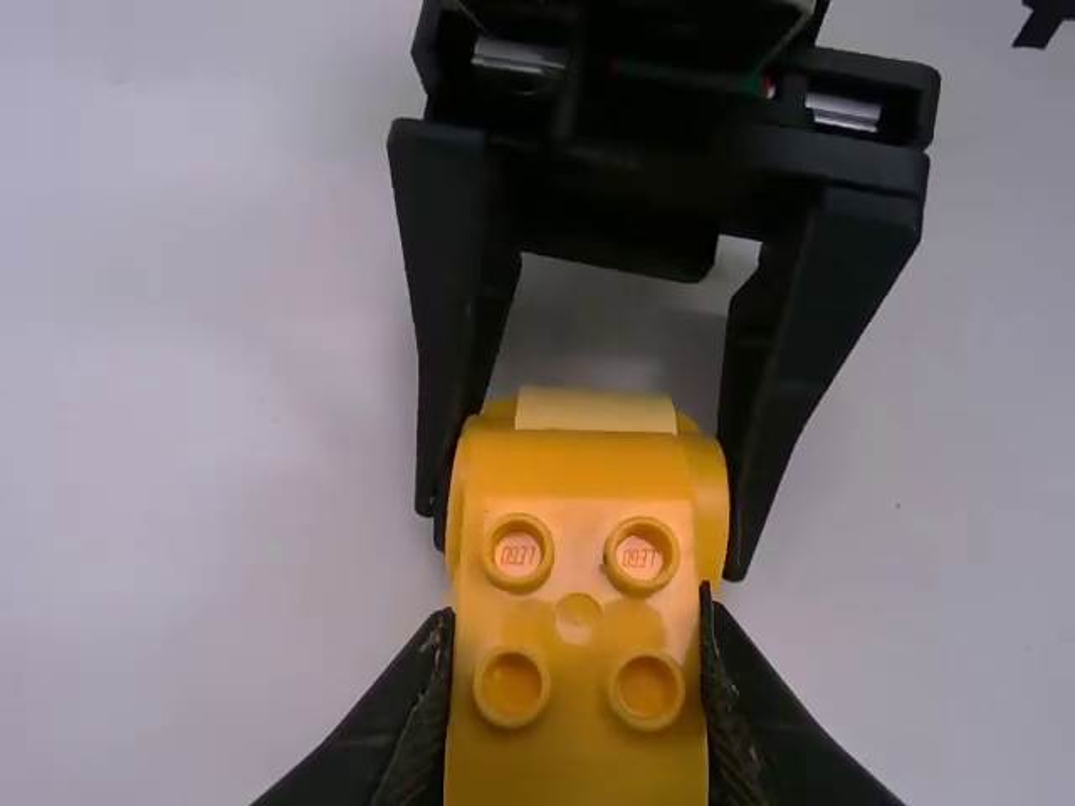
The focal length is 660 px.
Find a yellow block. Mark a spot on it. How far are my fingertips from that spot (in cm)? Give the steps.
Where the fingertips would meet: pixel (555, 647), depth ≈ 9.5 cm
Yellow block: pixel (588, 507), depth ≈ 9.1 cm
Ahead = object depth − fingertip depth = 9.1 − 9.5 = -0.4 cm
Right of the fingertips ≈ 0.5 cm
Down from the fingertips ≈ -2.1 cm
Total distance = √(ahead² + right² + down²) = √((-0.4)² + 0.5² + (-2.1)²) = 2.2 cm
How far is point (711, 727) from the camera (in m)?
0.076
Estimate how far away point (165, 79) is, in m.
0.238
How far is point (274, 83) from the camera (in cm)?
24.1
